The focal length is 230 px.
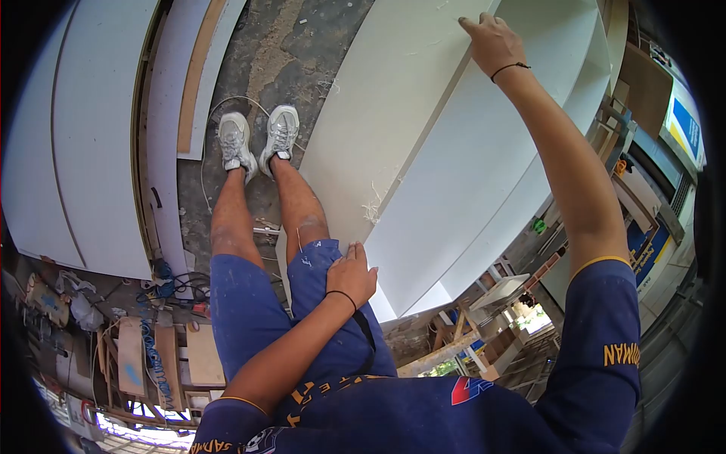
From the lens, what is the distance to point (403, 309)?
104.0 cm

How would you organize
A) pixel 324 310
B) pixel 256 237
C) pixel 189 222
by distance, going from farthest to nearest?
pixel 256 237
pixel 189 222
pixel 324 310

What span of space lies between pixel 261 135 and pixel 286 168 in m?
0.190

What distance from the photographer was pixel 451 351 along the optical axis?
8.797ft

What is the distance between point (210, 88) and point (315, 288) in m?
0.659

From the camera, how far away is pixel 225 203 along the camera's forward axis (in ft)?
1.659

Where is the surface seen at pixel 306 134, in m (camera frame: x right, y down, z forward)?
(-0.181, -0.326, 0.795)

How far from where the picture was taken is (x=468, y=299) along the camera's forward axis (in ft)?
12.368

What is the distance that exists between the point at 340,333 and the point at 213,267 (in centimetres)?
26.8

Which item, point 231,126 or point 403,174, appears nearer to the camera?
point 403,174

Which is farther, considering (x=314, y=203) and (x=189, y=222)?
(x=189, y=222)

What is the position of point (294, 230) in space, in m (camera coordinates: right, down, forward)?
(-0.141, 0.016, 0.521)

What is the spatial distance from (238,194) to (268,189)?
0.333m

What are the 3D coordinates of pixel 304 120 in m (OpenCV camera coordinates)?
(-0.184, -0.368, 0.758)

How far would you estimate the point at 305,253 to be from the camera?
18.18 inches

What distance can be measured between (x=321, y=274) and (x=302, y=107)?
58.8 cm

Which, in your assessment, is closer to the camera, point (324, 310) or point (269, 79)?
point (324, 310)

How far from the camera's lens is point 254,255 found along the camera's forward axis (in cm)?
43.3

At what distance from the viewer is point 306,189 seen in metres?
0.626

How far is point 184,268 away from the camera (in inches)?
38.53

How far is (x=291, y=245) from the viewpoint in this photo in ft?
1.683

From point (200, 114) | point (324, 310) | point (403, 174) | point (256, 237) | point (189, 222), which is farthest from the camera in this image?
point (256, 237)

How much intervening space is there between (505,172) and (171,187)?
3.917 feet
